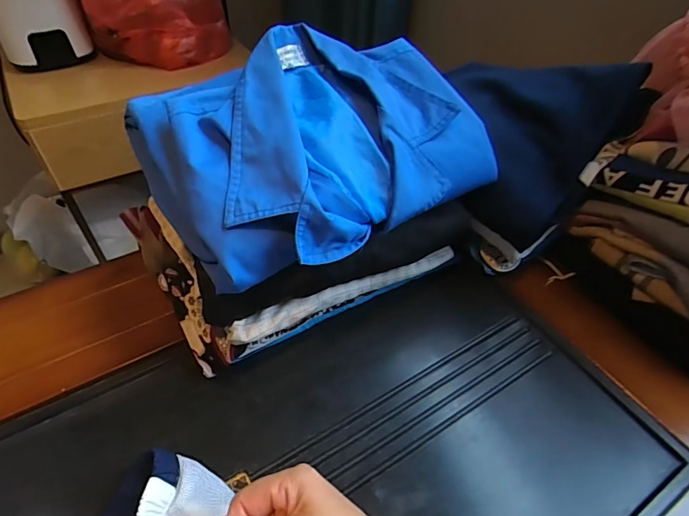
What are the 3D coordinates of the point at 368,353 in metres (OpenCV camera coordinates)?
(0.027, 0.110, 0.491)

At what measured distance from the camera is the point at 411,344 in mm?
502

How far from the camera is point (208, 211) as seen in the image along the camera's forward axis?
34.0 centimetres

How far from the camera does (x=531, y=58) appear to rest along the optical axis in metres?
0.868

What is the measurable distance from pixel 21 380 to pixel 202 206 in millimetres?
279

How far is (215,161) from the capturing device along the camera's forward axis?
35.7cm

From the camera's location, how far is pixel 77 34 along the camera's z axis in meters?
1.038

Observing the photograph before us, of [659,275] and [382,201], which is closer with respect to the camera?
[382,201]

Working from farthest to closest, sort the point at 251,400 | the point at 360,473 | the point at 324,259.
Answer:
1. the point at 251,400
2. the point at 360,473
3. the point at 324,259

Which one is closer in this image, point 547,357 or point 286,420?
point 286,420

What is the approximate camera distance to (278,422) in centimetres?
42.2

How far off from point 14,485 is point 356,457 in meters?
0.301

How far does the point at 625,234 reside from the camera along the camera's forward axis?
19.30 inches

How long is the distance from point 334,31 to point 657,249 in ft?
2.889

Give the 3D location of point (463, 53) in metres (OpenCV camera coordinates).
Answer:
(0.280, -0.481, 1.002)

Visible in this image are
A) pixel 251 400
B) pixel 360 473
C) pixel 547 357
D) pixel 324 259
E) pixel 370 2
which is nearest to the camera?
pixel 324 259

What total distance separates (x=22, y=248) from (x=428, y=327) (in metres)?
1.447

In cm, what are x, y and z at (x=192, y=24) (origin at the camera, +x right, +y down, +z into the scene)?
(-36.8, -56.6, 103.2)

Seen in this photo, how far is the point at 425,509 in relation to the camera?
369mm

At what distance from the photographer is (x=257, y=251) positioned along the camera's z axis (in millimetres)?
340

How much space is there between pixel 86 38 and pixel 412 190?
1.091 metres

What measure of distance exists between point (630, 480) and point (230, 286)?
410 millimetres

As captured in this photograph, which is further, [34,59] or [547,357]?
[34,59]
